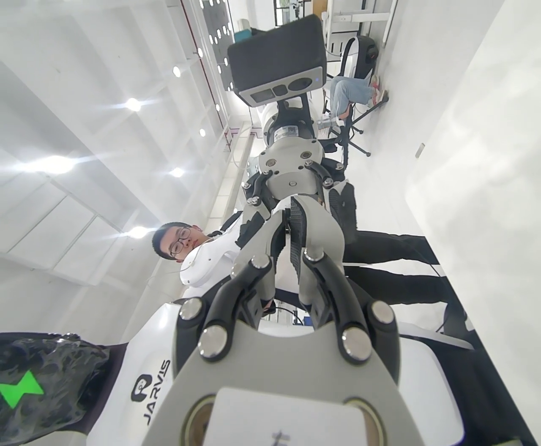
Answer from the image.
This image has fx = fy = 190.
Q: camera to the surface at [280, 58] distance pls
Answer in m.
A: The depth is 0.118 metres.
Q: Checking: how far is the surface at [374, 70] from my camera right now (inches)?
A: 88.4 inches or so.
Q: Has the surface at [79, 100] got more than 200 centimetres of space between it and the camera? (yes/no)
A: Yes.
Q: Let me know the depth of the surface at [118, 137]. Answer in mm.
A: The surface at [118, 137] sits about 3511 millimetres away.
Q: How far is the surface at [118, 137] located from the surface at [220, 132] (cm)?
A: It comes to 300.0 centimetres.
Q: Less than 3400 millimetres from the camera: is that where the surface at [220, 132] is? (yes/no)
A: No.
